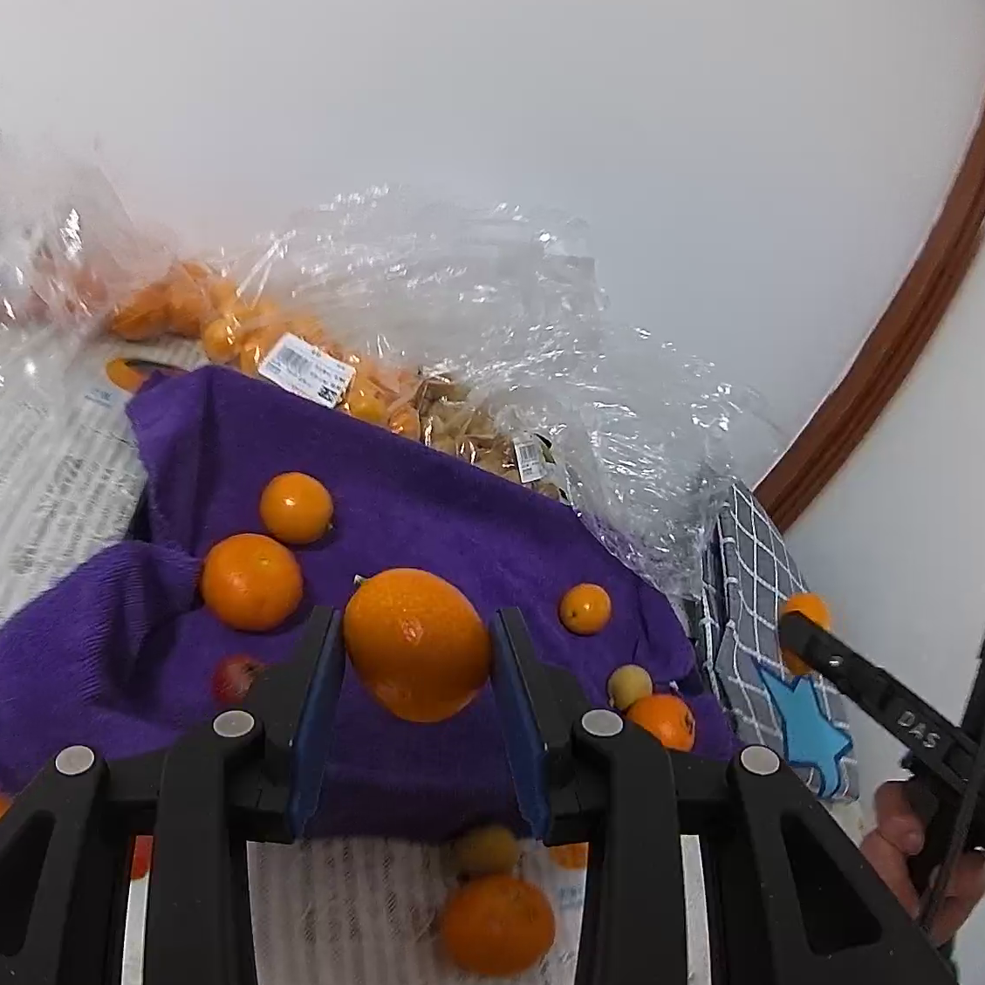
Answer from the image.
Q1. In three-dimensional space, how far apart are the red fruit at (228, 685) and the bigger orange at (499, 920)? Report lengths in millimeters.
A1. around 125 mm

Q2. Report the point-to-point distance between the purple towel at (111, 657) and the orange fruit at (416, 641). Report lengths in millimeters.
A2. around 101 mm

Q3. Let me know whether the orange fruit at (416, 641) exceeds 49 mm in width.
A3. no

Q4. Which has the larger distance to the camera, the purple towel at (111, 657) or the red fruit at (228, 685)?
A4. the red fruit

Q5. Which is closer to the camera if you compare the bigger orange at (499, 920) and the orange fruit at (416, 641)?
A5. the orange fruit

